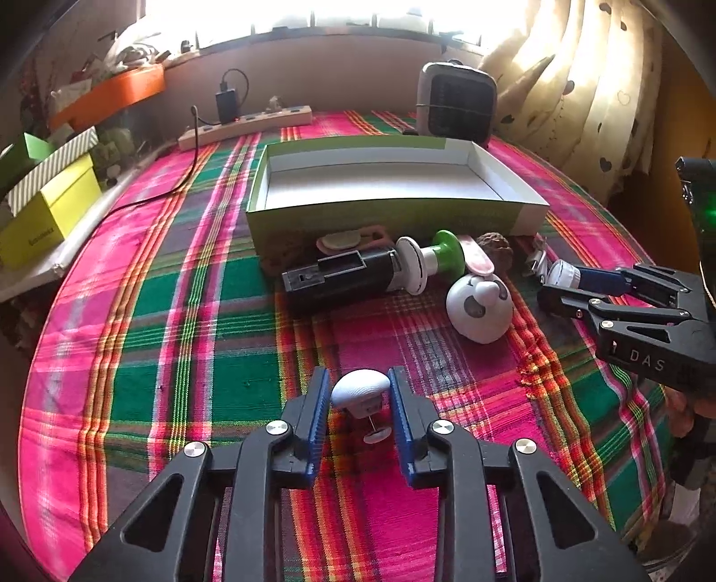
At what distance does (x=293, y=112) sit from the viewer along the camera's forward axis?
0.398 meters

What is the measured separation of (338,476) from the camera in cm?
10.0

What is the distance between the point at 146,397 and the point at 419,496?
0.149 meters

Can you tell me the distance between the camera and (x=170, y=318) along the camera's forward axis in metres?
0.149

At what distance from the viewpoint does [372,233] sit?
0.169 m

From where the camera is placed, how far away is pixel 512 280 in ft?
0.579

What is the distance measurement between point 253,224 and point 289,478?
0.145m

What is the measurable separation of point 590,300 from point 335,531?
0.584 ft

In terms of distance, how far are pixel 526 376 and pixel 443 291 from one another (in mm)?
73

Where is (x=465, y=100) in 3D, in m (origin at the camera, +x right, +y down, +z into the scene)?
(0.150, -0.284, 0.286)

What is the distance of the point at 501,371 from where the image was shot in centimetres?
13.2

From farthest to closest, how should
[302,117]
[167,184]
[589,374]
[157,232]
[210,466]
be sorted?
1. [302,117]
2. [167,184]
3. [157,232]
4. [589,374]
5. [210,466]

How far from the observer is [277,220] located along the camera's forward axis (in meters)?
0.161

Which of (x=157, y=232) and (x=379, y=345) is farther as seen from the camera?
(x=157, y=232)

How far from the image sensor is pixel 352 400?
103mm

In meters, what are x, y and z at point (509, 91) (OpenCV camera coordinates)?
(0.348, -0.488, 0.417)

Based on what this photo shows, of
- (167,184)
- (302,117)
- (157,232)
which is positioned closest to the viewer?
(157,232)

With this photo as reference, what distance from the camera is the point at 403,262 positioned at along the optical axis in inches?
5.94

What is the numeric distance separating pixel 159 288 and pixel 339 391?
6.19 inches

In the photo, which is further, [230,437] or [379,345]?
[379,345]

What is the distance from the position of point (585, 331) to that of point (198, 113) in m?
0.784

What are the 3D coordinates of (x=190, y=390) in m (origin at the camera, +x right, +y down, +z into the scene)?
(-0.088, 0.045, 0.121)

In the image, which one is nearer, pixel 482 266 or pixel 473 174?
pixel 482 266
